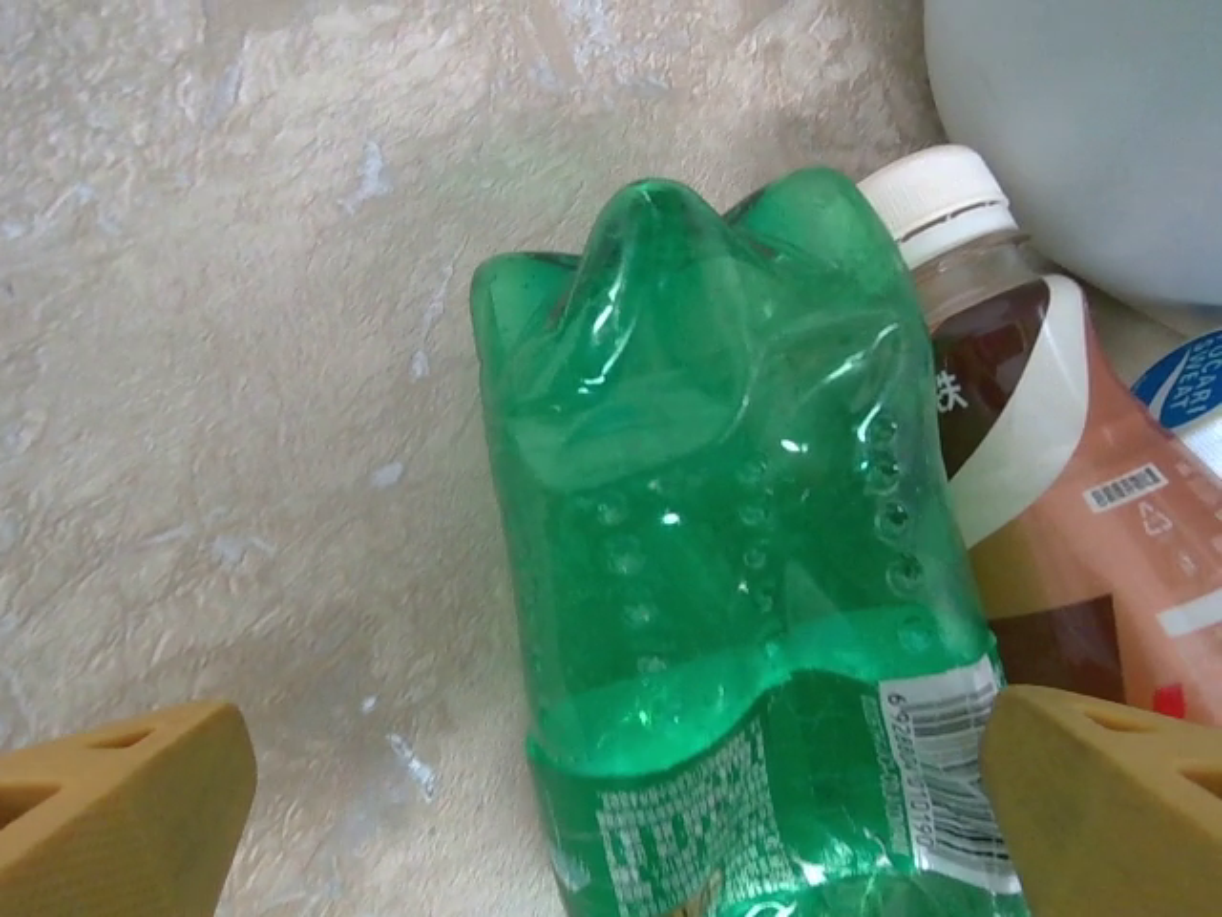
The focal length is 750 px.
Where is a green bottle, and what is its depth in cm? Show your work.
Position in the image: (760, 663)
Edge pixels: (516, 588), (955, 532)
Span in pixels = √((955 - 516)² + (588 - 532)²) = 443 px
Actual span ≈ 5.8 cm
Depth = focal length · actual span / span in pixels = 750 · 5.8 / 443 = 9.8 cm
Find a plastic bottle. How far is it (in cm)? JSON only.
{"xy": [1089, 511], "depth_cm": 10.4}
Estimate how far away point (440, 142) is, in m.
0.131
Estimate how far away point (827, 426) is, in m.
0.088
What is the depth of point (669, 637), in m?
0.089
